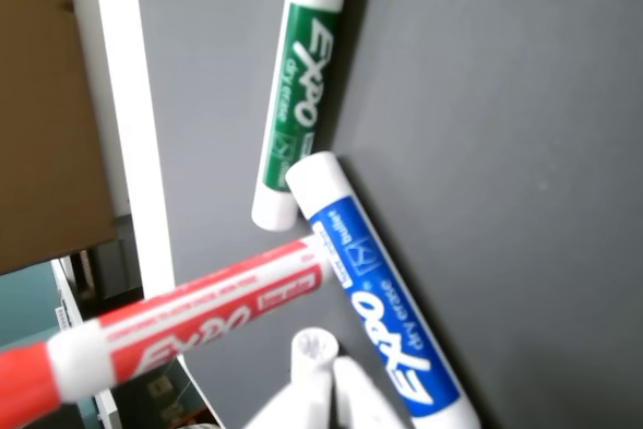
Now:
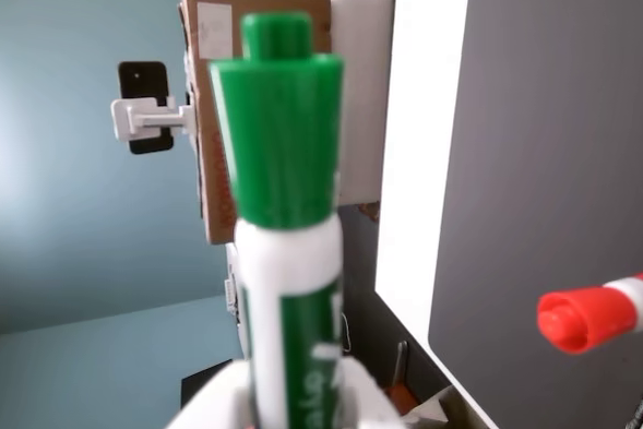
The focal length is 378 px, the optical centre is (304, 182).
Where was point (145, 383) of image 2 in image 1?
out of view
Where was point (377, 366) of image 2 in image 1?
hidden
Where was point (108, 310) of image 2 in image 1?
out of view
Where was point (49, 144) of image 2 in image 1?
out of view
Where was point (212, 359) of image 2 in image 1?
hidden
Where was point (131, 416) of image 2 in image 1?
out of view
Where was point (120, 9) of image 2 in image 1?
out of view
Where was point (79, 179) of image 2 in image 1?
out of view
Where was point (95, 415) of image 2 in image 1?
out of view
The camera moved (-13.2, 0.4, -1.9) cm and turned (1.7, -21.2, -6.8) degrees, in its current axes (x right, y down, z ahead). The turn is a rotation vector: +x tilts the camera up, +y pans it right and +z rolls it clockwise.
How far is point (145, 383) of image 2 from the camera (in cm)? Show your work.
Match in image 1: out of view, so can't triangulate
Estimated depth ~ 284.8 cm
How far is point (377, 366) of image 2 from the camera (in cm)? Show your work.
Match in image 1: hidden, so can't triangulate
Estimated depth ~ 220.7 cm
